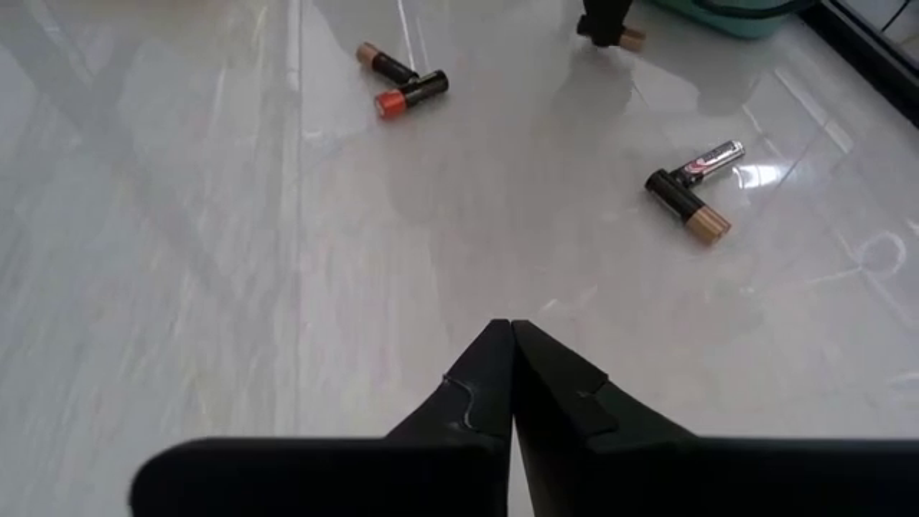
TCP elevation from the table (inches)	3.8
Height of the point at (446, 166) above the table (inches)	0.0
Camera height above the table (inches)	7.8
